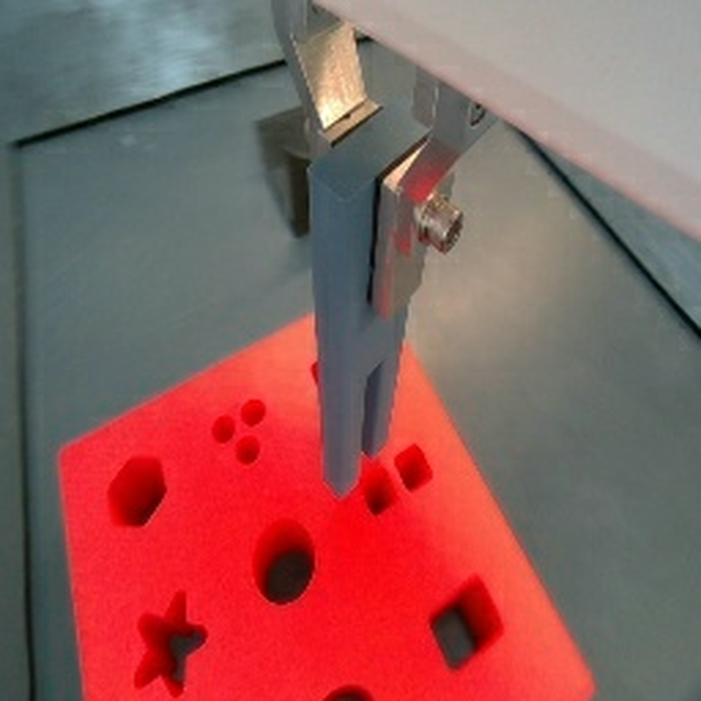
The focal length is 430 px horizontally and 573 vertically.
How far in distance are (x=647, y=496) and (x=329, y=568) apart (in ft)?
0.785

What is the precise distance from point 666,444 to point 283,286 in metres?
0.326

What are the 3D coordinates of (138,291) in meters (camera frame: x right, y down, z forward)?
(-0.186, -0.042, 0.389)

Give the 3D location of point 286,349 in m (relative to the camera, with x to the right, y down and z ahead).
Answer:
(-0.039, -0.002, 0.301)

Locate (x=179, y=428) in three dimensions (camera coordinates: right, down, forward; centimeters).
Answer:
(-10.5, 3.6, 27.5)

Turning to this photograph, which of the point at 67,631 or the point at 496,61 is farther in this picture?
the point at 67,631

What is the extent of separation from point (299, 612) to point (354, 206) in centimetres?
17.7

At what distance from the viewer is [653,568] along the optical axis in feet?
0.940

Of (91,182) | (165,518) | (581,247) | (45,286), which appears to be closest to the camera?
(165,518)

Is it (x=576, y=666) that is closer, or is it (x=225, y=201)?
(x=576, y=666)

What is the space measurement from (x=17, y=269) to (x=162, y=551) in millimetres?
296

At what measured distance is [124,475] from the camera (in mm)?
266

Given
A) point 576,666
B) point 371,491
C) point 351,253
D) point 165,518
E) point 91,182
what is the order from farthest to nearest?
point 91,182 > point 371,491 > point 165,518 > point 576,666 > point 351,253

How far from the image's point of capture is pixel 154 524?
9.74 inches

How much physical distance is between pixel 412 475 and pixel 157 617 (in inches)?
6.36

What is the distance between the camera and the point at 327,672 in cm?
21.6

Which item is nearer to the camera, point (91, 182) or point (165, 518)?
point (165, 518)

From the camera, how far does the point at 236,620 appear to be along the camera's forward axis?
226 millimetres

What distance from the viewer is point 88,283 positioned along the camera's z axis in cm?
39.3

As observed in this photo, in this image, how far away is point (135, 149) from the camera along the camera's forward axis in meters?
0.480

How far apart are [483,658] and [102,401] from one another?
30.3 centimetres

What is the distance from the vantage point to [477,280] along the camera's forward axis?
398 millimetres

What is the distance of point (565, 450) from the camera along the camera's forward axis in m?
0.324
